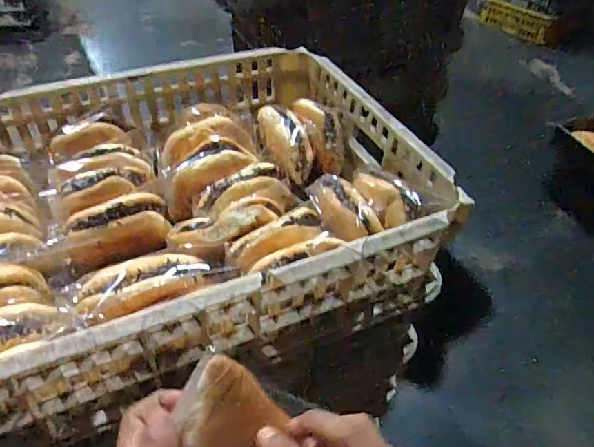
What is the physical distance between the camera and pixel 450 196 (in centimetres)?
51.0

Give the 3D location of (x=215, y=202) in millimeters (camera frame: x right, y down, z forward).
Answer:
(-100, -25, 583)

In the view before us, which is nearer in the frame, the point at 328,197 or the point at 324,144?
the point at 328,197

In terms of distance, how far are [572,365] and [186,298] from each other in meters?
0.50

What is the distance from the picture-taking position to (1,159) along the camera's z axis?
1.906 ft

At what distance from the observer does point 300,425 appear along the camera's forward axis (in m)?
0.32

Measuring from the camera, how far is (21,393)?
0.35 meters

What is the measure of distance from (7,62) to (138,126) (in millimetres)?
1924

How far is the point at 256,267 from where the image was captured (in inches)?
19.06

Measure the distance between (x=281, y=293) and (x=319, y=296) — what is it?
6.0cm

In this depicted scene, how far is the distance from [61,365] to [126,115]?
41.1cm

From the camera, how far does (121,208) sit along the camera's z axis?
21.55 inches

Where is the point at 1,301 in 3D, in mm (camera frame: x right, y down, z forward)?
(-282, 74, 446)

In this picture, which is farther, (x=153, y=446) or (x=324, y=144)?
(x=324, y=144)

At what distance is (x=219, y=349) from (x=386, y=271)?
191 mm

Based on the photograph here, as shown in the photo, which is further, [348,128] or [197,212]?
[348,128]

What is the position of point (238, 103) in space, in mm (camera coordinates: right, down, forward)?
(-90, -184, 732)

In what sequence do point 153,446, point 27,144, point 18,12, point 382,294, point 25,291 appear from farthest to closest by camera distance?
point 18,12, point 27,144, point 382,294, point 25,291, point 153,446

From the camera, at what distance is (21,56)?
2154 millimetres

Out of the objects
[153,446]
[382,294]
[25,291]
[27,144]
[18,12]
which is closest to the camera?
[153,446]

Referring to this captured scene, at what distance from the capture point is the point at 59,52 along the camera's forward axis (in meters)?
2.18

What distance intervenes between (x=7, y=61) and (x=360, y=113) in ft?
7.08

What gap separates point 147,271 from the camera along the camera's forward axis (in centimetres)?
47.8
